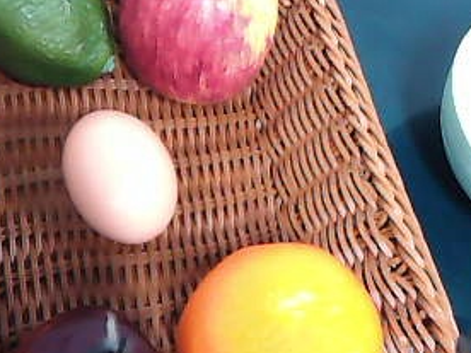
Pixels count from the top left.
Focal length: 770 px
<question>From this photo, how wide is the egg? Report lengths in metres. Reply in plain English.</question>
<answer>The egg: about 0.044 m.</answer>
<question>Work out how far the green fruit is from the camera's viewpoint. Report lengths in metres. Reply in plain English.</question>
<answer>It's 0.318 m away.</answer>
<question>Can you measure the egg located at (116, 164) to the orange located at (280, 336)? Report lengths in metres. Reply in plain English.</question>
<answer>They're about 0.097 m apart.</answer>
